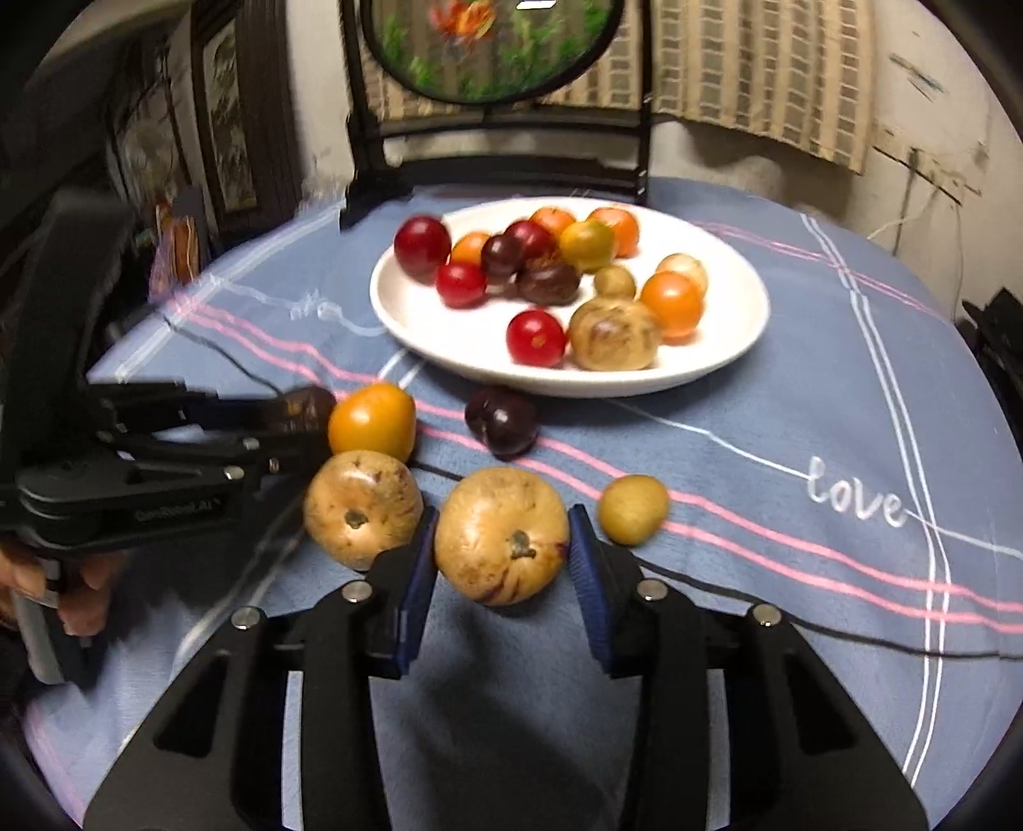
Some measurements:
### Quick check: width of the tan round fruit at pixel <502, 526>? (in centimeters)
About 3.8 centimeters across.

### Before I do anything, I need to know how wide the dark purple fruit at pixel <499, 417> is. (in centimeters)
Roughly 3.2 centimeters.

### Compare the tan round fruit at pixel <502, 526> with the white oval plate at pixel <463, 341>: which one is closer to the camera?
The tan round fruit is closest.

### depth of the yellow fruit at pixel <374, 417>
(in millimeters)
152 millimeters from the camera.

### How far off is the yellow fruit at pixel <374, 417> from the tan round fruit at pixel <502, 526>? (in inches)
3.0 inches or so.

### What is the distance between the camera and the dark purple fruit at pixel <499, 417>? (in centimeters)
Approximately 16.3 centimeters.

